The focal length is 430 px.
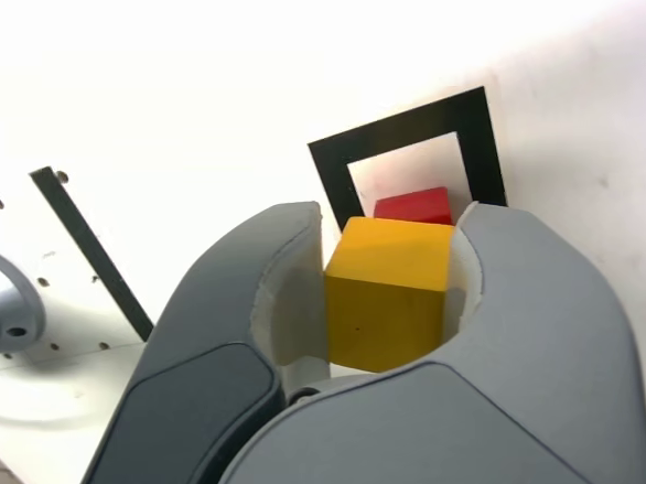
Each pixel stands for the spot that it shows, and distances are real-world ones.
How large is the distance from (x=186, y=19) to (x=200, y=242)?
0.440 feet

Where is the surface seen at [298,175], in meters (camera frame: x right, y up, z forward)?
(-0.015, 0.039, 0.255)

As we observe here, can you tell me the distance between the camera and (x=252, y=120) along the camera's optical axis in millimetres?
244

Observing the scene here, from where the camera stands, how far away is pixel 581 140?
0.219 meters

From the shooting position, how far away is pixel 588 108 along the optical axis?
21.2cm

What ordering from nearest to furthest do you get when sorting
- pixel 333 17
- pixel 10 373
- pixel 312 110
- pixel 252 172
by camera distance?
pixel 333 17 → pixel 312 110 → pixel 252 172 → pixel 10 373

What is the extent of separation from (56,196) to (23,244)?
59 millimetres

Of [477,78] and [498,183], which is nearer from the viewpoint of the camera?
[477,78]

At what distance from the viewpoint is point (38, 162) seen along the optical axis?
28.3 cm

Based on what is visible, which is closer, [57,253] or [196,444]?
[196,444]

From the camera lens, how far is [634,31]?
0.194m

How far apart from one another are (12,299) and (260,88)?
0.260 metres

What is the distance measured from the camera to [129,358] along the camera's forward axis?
1.172 ft

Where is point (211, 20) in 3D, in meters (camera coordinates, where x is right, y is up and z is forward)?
(-0.058, 0.116, 0.223)

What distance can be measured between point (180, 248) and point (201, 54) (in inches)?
5.01

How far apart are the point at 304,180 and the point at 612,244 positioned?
0.586 feet

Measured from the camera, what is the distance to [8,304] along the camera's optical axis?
32.8 cm

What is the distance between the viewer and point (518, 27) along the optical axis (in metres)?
0.201

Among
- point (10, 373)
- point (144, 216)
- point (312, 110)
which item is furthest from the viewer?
point (10, 373)

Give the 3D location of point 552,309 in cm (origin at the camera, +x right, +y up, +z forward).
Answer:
(3.8, -1.1, 7.1)

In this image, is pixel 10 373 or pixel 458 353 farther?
pixel 10 373

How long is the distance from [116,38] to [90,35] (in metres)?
0.015

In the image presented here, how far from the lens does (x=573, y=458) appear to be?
2.00 inches
